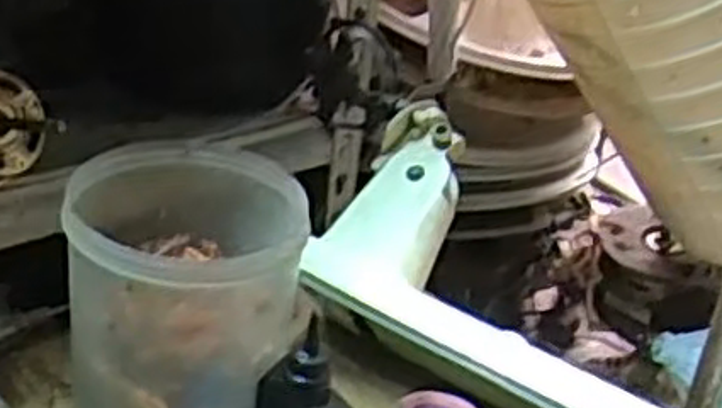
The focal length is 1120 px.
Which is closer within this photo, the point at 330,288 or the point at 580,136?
the point at 330,288

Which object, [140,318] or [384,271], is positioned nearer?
[140,318]

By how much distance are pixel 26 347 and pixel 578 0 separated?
455 mm

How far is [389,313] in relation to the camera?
0.756 metres

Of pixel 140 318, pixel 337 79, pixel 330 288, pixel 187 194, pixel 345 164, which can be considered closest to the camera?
pixel 140 318

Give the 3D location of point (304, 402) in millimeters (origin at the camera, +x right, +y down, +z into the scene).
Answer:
(-32, 114, 642)

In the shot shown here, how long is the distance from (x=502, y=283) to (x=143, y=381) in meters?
0.525

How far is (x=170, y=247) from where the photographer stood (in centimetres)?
71.3

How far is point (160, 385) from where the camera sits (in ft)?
2.084

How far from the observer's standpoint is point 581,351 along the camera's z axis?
1124 millimetres

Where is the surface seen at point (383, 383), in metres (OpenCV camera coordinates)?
(0.016, 0.128, 0.794)

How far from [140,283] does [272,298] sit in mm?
77

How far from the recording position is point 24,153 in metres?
0.765

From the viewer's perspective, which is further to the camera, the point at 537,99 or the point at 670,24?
the point at 537,99

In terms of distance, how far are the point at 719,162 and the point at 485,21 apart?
31.4 centimetres

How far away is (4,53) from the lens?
0.823 meters

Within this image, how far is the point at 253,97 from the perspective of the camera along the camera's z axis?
946 mm

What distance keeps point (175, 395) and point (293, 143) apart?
342mm

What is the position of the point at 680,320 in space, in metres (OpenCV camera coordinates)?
(0.290, 0.106, 1.012)

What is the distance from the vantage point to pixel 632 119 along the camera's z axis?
0.866 meters

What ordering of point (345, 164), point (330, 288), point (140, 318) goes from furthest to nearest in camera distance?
point (345, 164) > point (330, 288) > point (140, 318)

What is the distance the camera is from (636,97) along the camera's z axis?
0.825 m

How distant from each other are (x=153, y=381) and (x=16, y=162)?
0.713ft
